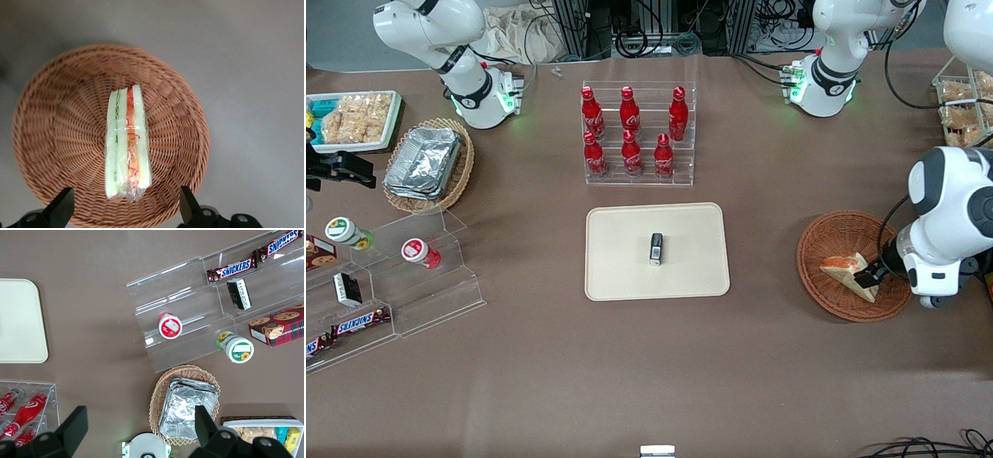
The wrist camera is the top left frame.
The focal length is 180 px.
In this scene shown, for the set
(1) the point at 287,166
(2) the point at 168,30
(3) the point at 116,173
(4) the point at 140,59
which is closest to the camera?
(3) the point at 116,173

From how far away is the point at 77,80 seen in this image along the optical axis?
0.29 meters

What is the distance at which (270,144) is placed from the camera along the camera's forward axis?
0.32 meters

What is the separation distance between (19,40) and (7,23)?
0.102 feet

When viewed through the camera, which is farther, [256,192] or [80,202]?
[256,192]

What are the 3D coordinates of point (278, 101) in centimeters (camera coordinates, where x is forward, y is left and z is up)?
(30.6, -20.8, 2.5)

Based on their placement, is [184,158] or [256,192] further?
[256,192]

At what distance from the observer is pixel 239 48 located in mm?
293

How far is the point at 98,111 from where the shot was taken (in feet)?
0.99

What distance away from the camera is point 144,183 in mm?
209

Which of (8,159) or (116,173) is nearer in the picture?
(116,173)

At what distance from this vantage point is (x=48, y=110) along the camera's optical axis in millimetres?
294

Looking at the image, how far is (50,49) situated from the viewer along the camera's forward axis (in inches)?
11.92

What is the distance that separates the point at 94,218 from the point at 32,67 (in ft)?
0.90

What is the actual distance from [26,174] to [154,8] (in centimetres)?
32.4

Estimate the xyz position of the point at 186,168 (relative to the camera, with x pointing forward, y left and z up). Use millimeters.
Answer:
(295, -53, -83)

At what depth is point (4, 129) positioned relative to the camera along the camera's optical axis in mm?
331

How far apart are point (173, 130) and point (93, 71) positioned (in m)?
0.16

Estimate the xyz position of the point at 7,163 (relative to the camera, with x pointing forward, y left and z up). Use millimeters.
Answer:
(342, 272, -88)

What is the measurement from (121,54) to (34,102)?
0.495 feet

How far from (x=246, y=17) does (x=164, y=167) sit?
27.5cm

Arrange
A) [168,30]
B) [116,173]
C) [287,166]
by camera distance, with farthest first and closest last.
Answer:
1. [287,166]
2. [168,30]
3. [116,173]

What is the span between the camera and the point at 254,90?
0.996 ft
